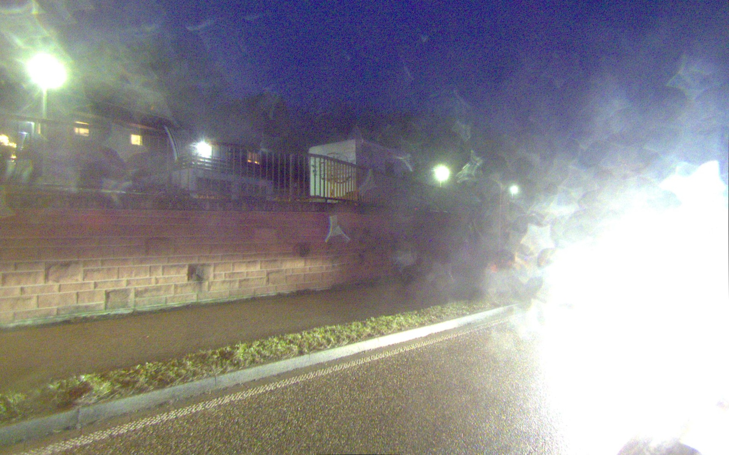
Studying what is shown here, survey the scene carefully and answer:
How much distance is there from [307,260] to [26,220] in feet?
14.3

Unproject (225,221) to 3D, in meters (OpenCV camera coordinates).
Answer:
(-2.38, -0.03, 6.67)

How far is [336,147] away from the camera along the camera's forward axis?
1407 cm

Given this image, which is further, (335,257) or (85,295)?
(335,257)

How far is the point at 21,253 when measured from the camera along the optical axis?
4.96m

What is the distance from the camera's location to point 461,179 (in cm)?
5985

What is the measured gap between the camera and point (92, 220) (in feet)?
17.9

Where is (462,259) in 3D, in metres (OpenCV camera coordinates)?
(4.42, 1.51, 16.19)

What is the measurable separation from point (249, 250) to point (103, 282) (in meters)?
2.25

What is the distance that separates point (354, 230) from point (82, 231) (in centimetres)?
522

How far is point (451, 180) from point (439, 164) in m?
3.55

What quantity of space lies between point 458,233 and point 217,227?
1166 centimetres

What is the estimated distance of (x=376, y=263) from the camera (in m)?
9.79

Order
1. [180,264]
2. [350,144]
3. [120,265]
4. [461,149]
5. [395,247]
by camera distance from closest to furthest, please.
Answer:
[120,265], [180,264], [395,247], [350,144], [461,149]

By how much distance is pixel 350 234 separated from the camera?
8800mm

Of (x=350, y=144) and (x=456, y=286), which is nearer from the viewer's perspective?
(x=456, y=286)

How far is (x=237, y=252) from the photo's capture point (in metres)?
6.80

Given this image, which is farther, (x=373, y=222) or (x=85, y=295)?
(x=373, y=222)

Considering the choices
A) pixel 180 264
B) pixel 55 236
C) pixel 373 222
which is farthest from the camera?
pixel 373 222

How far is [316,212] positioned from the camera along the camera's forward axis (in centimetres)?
786

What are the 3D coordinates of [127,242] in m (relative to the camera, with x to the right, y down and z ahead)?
(-3.52, 0.28, 5.70)

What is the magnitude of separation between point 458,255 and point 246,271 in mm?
10848

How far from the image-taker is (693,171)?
173 ft
